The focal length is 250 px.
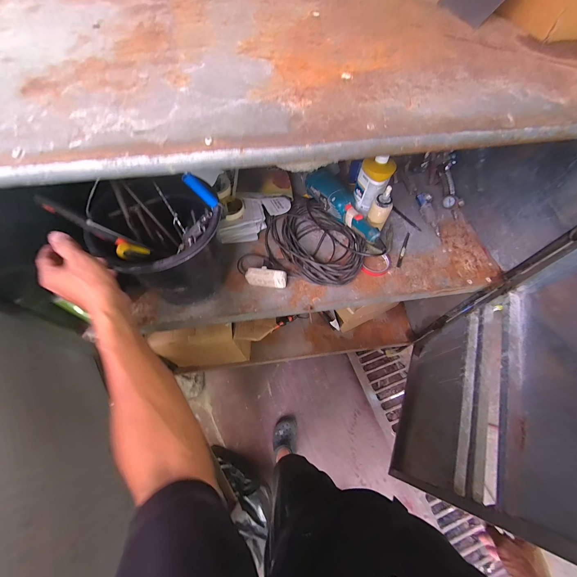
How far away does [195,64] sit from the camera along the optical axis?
1.049ft

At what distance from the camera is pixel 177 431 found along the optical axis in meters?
0.303

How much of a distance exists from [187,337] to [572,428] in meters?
0.954

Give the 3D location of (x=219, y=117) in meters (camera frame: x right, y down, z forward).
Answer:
(-0.072, -0.181, 0.265)

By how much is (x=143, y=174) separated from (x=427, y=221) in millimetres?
809

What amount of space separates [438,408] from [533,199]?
0.690m

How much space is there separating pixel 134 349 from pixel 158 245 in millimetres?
354

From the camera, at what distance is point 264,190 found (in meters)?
0.828

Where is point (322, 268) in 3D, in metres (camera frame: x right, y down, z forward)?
(0.092, -0.053, 0.673)

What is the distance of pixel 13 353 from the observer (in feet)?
1.286

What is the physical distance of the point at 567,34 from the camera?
38.1 cm

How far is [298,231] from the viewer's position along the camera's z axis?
0.810 metres

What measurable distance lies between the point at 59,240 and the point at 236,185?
0.562 metres

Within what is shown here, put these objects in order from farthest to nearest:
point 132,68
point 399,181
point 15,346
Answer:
point 399,181, point 15,346, point 132,68

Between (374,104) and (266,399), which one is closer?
(374,104)

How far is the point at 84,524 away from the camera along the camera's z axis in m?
0.353

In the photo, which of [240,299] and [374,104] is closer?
[374,104]

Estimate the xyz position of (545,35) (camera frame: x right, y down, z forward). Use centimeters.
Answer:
(38.9, -38.3, 38.0)

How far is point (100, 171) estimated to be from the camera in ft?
0.805

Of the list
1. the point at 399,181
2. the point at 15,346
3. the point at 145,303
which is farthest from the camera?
the point at 399,181

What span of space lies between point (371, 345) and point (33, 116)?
1.189 metres

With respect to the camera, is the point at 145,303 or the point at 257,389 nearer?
the point at 145,303

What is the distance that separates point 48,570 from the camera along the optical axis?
28.8 centimetres
